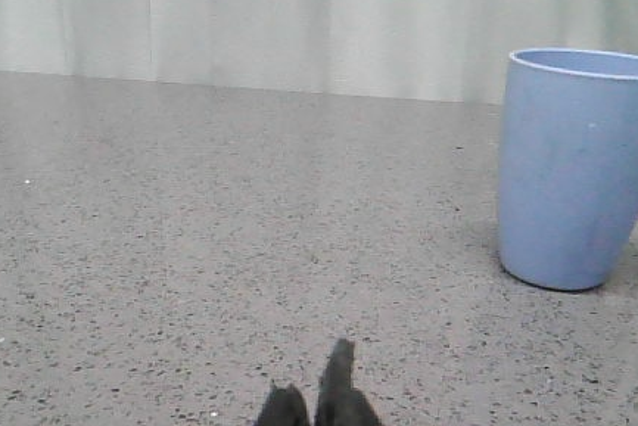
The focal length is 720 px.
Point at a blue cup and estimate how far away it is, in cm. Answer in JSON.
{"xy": [588, 170], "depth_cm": 32.0}
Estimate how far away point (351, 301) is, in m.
0.338
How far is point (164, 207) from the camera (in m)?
0.436
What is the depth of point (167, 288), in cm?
34.0
